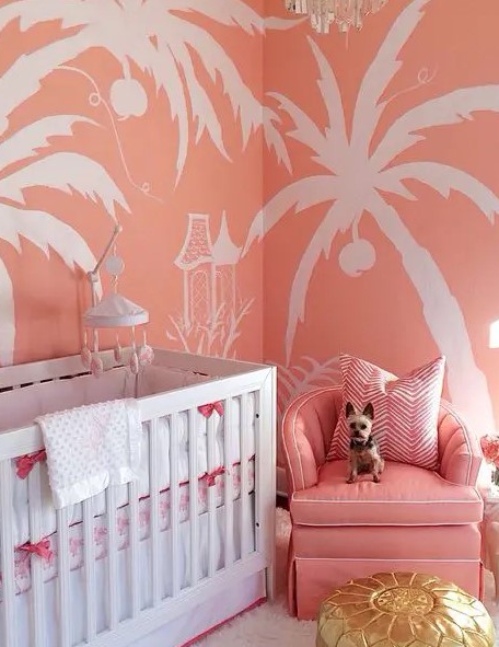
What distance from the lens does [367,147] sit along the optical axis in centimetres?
305

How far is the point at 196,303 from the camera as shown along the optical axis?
3.12 m

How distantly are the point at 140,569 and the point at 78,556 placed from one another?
0.24 meters

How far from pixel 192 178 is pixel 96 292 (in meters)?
0.72

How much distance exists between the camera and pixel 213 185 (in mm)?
3166

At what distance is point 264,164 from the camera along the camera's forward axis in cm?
342

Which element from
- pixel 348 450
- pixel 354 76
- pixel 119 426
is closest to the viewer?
pixel 119 426

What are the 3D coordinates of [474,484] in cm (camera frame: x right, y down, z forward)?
(74, 53, 235)

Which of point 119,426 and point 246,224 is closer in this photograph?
point 119,426

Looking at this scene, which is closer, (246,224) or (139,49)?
(139,49)

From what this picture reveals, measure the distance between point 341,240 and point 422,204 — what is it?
1.37 ft

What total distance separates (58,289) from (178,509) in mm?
973

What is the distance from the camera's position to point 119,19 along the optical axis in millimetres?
2687

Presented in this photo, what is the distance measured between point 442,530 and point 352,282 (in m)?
1.24

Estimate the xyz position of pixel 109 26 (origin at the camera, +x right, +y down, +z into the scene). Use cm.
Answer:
(-53, -113, 265)

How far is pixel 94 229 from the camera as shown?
270cm

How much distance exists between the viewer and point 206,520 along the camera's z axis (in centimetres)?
224

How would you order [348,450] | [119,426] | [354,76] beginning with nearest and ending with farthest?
[119,426] < [348,450] < [354,76]

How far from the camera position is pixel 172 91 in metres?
2.92

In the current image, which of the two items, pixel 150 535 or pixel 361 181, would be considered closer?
pixel 150 535

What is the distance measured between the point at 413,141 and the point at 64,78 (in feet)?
4.62

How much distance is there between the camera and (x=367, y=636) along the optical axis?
1.77 m

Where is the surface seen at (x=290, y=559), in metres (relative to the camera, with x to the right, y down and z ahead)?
(0.14, 0.78, 2.36)
